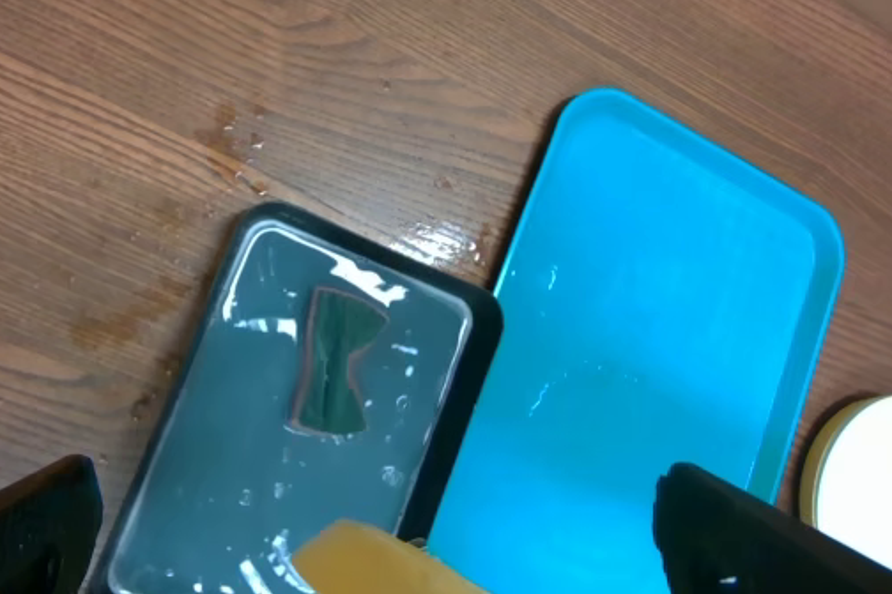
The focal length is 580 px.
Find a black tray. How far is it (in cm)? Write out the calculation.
Location: (192, 479)
Endpoints: (170, 394), (438, 502)
Size in pixels = √((438 - 170)² + (502 - 394)²) = 289 px
Actual size ≈ 19.3 cm
Distance from the camera = focal length · actual size / size in pixels = 580 · 19.3 / 289 = 38.7 cm
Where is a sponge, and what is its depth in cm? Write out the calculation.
Location: (337, 366)
Endpoints: (322, 432), (352, 294)
Size in pixels = √((352 - 322)² + (432 - 294)²) = 141 px
Actual size ≈ 9.5 cm
Distance from the camera = focal length · actual size / size in pixels = 580 · 9.5 / 141 = 39.1 cm
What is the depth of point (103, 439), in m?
0.36
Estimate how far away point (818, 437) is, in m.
0.50
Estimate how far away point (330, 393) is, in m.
0.39
